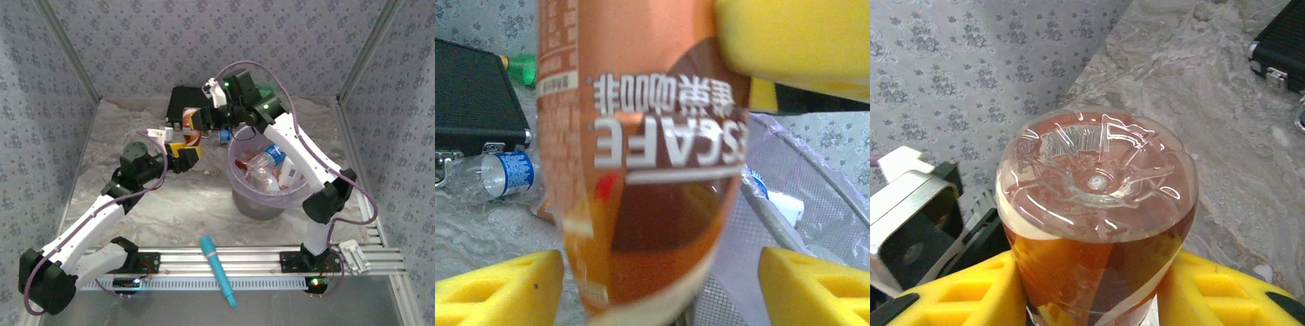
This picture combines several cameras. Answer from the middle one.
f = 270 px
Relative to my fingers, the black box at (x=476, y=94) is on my left.
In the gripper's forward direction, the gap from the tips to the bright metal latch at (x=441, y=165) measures 223 mm.
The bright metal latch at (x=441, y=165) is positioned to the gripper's left.
